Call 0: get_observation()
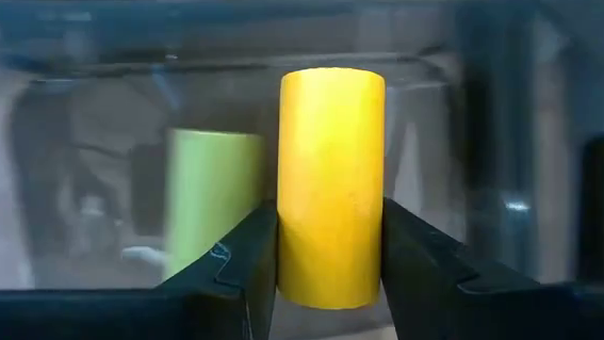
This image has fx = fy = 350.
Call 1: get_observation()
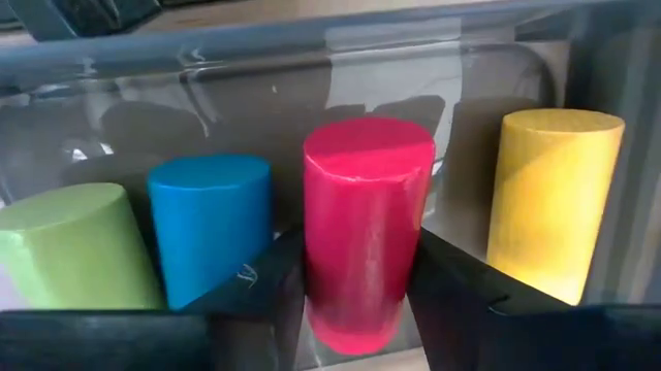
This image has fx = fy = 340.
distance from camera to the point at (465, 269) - 0.07 metres.
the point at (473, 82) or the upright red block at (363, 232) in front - The upright red block at (363, 232).
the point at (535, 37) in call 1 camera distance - 0.10 metres.
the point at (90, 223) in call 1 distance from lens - 0.08 metres.
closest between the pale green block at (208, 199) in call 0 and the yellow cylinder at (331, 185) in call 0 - The yellow cylinder.
